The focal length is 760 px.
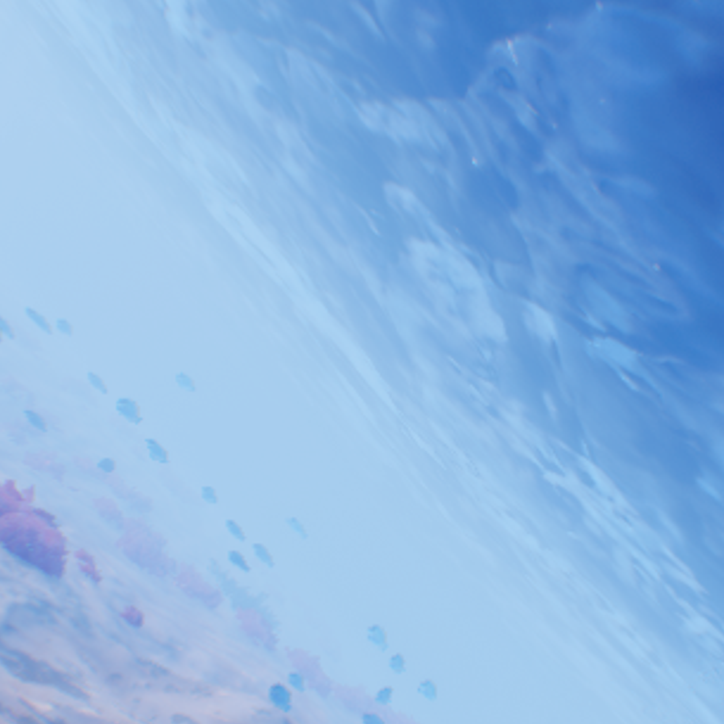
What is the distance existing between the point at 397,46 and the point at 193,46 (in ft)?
44.0

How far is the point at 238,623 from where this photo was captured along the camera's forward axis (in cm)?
2491

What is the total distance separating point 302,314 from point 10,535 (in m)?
33.9

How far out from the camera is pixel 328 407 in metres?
67.4

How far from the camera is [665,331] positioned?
564 inches

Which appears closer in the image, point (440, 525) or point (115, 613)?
point (115, 613)

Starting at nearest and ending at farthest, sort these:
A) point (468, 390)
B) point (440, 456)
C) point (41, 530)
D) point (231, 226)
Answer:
point (41, 530), point (468, 390), point (440, 456), point (231, 226)

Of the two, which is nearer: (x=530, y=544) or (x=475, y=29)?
(x=475, y=29)

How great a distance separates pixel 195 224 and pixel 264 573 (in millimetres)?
24409

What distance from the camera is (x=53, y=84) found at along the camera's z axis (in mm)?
63567

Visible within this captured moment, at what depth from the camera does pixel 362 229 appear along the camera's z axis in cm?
2559

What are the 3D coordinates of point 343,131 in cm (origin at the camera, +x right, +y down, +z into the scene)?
(-36, -590, 2130)

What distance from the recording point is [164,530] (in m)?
35.0

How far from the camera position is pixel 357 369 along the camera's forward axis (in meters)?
43.6

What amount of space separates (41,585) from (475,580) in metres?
63.6

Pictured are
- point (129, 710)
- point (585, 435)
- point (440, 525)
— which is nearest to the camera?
point (129, 710)

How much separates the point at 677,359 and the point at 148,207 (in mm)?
62578

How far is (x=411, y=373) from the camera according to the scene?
111 ft

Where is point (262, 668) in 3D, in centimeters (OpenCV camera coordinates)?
(-226, 715, 1709)

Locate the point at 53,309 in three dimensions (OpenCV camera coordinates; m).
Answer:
(-30.90, -4.53, 82.61)

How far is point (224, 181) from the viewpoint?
37.8 m

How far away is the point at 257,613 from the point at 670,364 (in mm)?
17293

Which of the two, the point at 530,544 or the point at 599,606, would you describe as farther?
the point at 530,544
